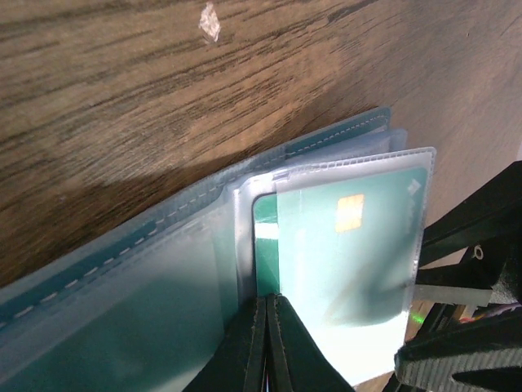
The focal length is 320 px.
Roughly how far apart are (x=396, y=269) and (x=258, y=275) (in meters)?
0.048

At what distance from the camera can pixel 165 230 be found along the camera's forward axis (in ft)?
0.213

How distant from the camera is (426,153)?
3.55 inches

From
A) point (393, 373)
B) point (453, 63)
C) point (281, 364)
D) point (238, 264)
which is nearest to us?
point (281, 364)

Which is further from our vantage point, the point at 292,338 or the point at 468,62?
the point at 468,62

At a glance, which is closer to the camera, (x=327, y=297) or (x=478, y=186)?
(x=327, y=297)

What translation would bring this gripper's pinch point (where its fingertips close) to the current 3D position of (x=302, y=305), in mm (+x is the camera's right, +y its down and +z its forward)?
(11, -2, 2)

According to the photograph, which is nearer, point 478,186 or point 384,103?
point 384,103

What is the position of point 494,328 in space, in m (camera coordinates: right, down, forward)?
(0.065, 0.036, 0.089)

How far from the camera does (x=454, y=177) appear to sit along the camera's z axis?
0.765ft

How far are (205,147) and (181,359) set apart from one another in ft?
0.165

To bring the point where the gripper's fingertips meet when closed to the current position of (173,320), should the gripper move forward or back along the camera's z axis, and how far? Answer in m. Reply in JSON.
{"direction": "back", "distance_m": 0.024}

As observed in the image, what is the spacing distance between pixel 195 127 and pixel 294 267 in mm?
47

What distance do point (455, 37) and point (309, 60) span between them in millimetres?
113

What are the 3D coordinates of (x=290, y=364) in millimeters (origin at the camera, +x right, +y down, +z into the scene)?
(5, 30, 58)

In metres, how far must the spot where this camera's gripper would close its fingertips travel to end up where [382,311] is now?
0.042

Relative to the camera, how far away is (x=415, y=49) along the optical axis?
0.417 feet

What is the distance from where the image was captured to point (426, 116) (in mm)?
156

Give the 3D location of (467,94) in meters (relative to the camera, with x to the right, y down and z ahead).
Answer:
(0.125, -0.064, 0.194)

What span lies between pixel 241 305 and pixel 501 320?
0.241 ft

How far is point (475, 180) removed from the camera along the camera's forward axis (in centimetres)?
29.0

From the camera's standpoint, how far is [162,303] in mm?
68

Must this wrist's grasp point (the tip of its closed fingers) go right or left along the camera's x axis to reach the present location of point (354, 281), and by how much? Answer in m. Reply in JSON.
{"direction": "right", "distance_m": 0.027}

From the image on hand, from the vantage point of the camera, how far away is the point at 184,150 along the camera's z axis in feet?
0.217

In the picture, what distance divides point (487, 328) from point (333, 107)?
78 mm

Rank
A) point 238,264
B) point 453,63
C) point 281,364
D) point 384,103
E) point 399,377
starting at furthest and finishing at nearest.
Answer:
1. point 453,63
2. point 384,103
3. point 399,377
4. point 238,264
5. point 281,364

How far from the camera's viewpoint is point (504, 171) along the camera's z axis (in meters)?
0.126
